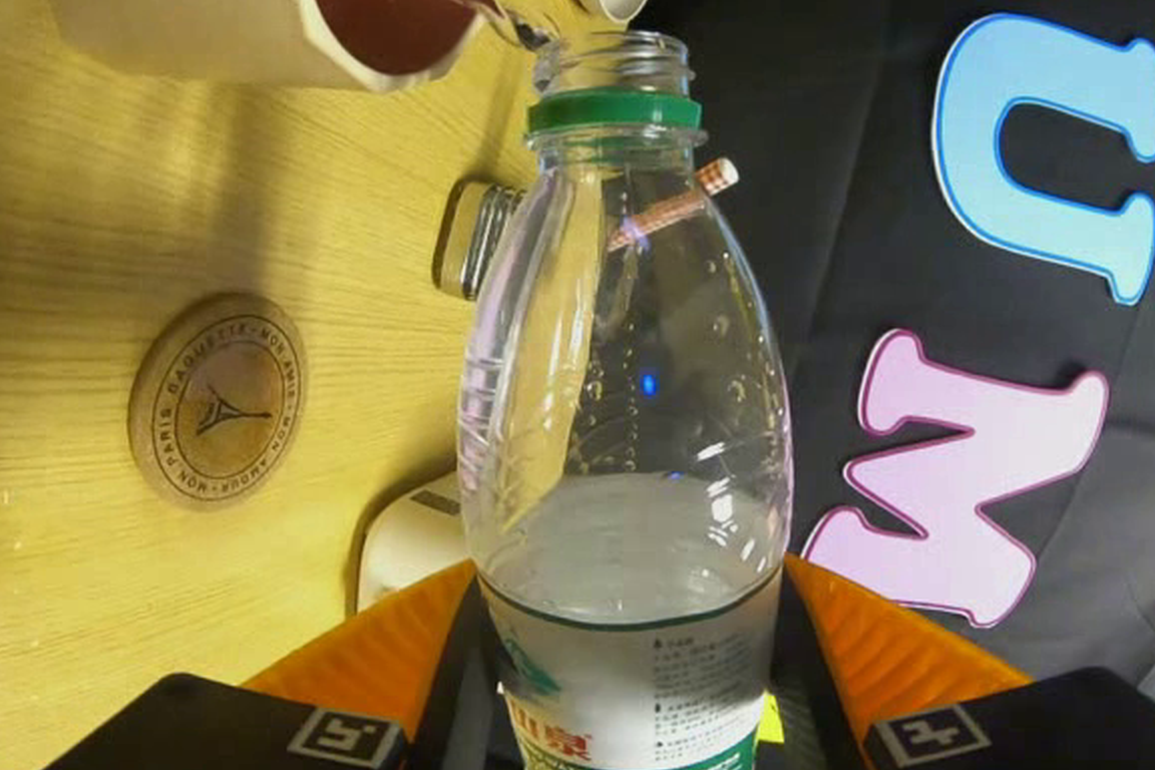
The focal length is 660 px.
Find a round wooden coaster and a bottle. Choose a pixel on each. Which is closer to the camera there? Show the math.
Round wooden coaster: pixel (217, 386), depth ≈ 22.1 cm
Bottle: pixel (628, 420), depth ≈ 9.9 cm
Depths: 9.9 < 22.1
Closer to the camera: bottle
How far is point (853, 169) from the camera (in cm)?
61.6
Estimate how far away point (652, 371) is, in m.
0.10
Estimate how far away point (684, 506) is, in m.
0.10
